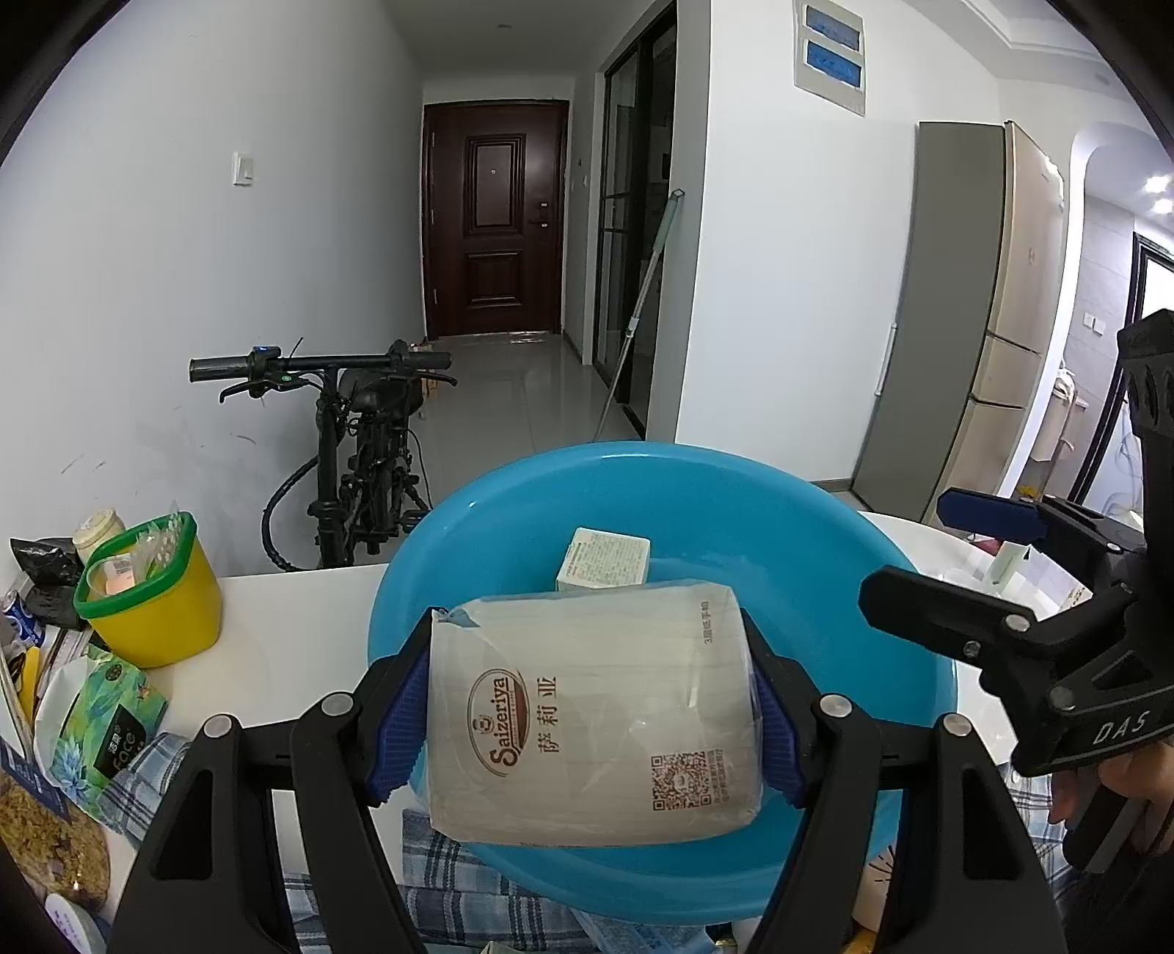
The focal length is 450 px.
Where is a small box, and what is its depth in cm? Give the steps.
Location: (604, 558)
Opposite edges: (564, 558), (647, 571)
Apparent size = √((647 - 564)² + (571 - 558)²) = 84 px
Physical size ≈ 5.9 cm
Distance from the camera = focal length · physical size / apparent size = 450 · 5.9 / 84 = 31.6 cm
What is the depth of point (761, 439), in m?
1.662
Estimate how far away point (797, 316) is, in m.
1.388
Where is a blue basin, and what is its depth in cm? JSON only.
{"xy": [771, 514], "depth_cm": 35.2}
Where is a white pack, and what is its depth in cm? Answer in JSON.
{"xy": [593, 709], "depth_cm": 8.5}
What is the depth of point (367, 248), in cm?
182.3
